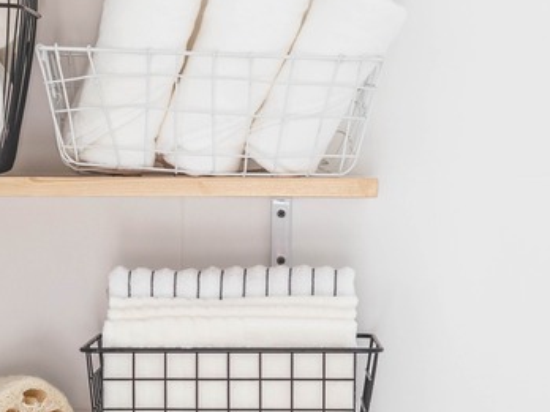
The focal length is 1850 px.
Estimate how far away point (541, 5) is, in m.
1.879
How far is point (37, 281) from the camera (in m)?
1.882
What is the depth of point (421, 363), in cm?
187.4
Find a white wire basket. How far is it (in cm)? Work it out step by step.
Pixel: (207, 111)
Edge pixels: (49, 101), (365, 114)
Size in the image = √((365 - 49)² + (114 - 101)²) = 316 px
Physical size ≈ 29.3 cm
Depth = focal length · physical size / size in the image = 1850 · 29.3 / 316 = 171.5 cm
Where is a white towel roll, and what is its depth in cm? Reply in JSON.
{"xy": [133, 74], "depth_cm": 168.9}
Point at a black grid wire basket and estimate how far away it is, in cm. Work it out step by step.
Pixel: (229, 406)
Edge pixels: (94, 409), (369, 406)
Size in the image = √((369 - 94)² + (409 - 406)²) = 275 px
Physical size ≈ 25.7 cm
Depth = focal length · physical size / size in the image = 1850 · 25.7 / 275 = 172.9 cm
